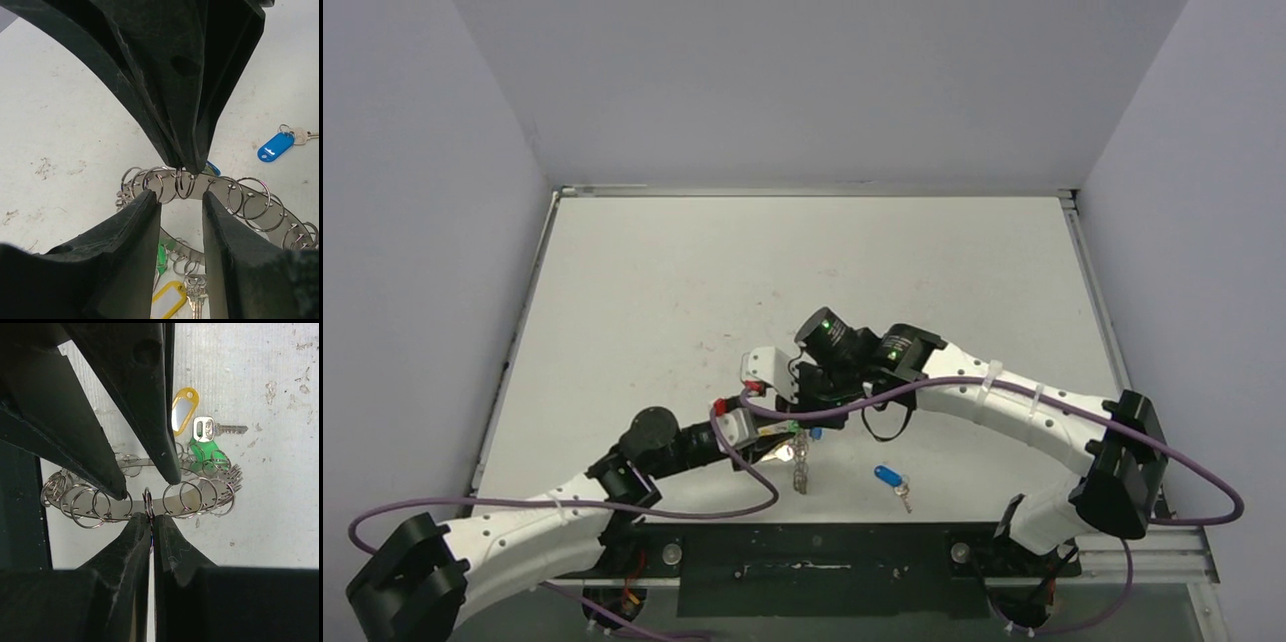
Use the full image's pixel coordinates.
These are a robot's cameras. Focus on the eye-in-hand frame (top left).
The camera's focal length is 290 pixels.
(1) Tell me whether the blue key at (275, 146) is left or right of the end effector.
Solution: right
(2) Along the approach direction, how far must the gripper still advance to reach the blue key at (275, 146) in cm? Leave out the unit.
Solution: 14
